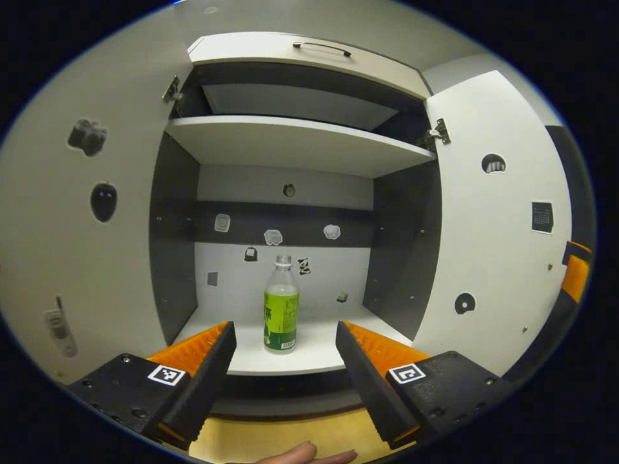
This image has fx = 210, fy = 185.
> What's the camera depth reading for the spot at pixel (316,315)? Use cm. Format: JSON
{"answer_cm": 50.6}
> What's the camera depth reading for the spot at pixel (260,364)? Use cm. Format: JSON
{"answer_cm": 27.5}
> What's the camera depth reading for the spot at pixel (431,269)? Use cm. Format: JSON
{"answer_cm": 33.7}
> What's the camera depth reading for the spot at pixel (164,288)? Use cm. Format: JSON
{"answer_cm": 27.3}
